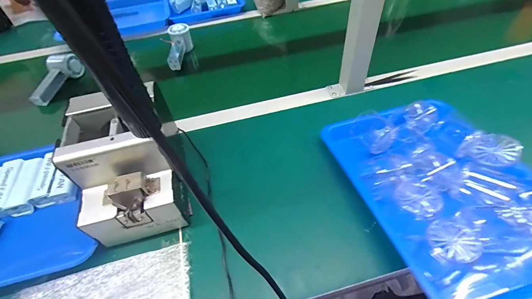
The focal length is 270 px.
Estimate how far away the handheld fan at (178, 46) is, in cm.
72.5
